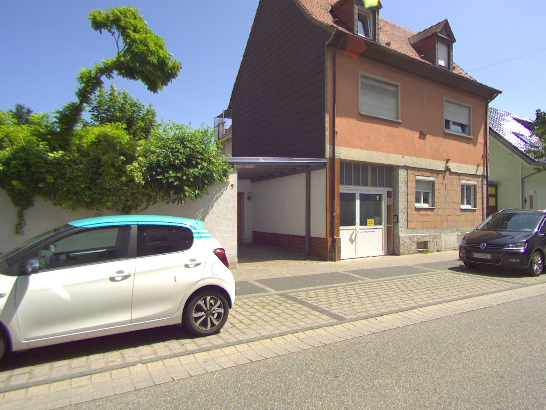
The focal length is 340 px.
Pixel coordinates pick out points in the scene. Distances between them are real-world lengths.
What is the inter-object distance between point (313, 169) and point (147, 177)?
18.3 feet

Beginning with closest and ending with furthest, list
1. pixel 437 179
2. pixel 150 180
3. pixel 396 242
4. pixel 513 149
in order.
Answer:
pixel 150 180 → pixel 396 242 → pixel 437 179 → pixel 513 149

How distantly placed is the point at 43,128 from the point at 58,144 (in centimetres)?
41

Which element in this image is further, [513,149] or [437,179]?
[513,149]

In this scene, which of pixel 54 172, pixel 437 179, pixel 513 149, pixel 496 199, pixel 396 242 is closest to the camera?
pixel 54 172

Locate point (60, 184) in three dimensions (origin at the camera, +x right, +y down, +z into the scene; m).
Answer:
(-4.33, -0.41, 6.83)

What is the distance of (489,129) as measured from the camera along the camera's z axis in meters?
18.1

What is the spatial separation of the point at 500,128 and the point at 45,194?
70.4 ft

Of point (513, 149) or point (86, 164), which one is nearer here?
point (86, 164)

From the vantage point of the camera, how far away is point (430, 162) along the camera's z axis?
13.7m

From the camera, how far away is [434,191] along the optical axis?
45.6 ft

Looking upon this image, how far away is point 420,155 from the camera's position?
1338 cm

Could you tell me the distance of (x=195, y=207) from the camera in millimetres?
8635

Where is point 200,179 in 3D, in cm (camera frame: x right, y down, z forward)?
(-183, -61, 851)

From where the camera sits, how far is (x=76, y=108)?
7514mm

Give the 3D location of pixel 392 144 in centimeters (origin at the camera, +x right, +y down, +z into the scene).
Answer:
(445, -216, 1253)

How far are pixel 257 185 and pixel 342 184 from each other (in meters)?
4.27

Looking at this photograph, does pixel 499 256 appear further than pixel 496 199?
No

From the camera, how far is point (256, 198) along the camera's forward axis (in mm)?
14492

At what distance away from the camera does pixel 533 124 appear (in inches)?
466

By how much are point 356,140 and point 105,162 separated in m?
7.87

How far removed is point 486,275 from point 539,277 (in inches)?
45.6

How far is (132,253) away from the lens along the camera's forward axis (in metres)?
3.83
